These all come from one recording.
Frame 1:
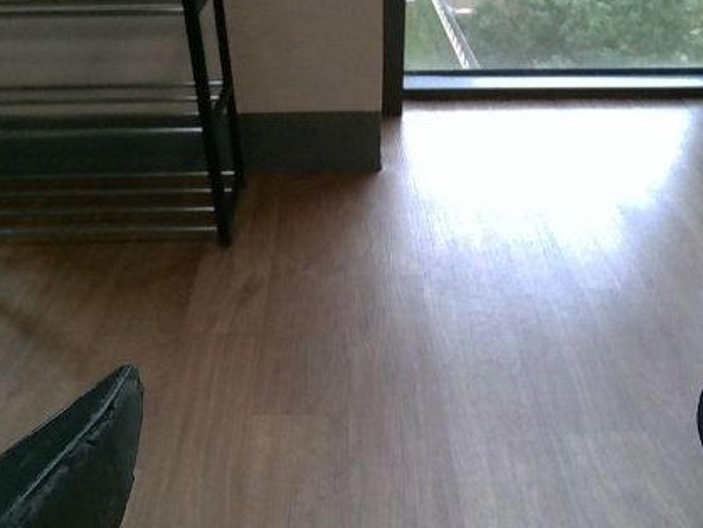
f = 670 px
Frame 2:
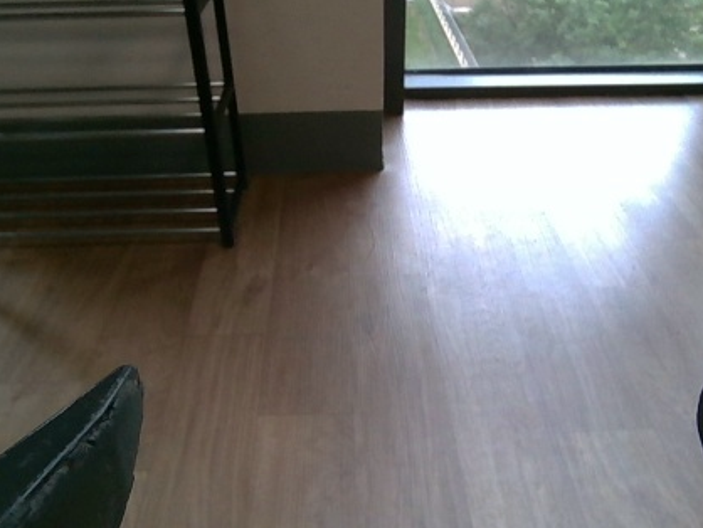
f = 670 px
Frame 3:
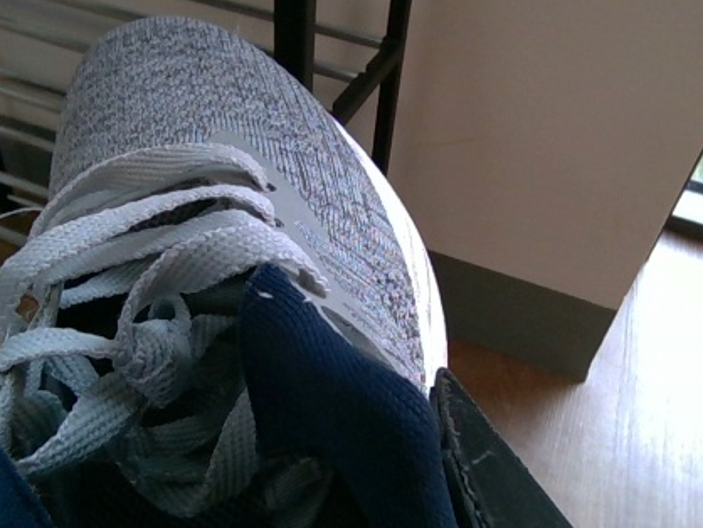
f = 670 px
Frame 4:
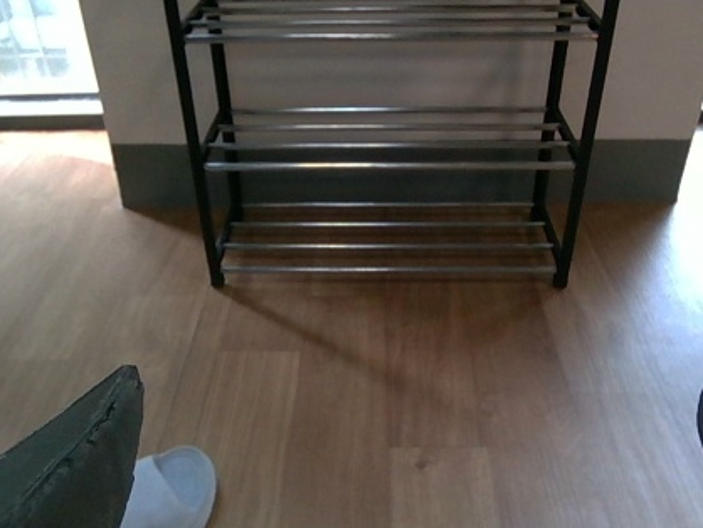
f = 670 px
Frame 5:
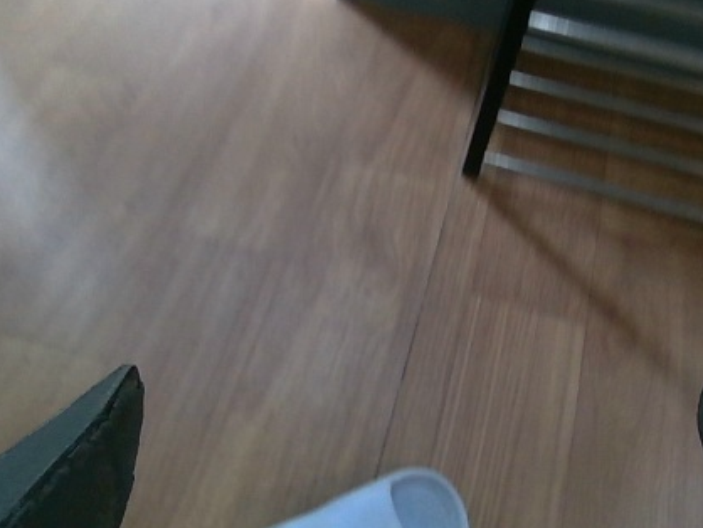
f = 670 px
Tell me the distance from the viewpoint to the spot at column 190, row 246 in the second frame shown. 1.052 meters
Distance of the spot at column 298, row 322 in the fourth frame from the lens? 0.898 meters
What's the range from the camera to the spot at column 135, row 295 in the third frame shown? 0.100 meters
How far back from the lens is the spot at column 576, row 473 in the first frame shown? 0.692 meters
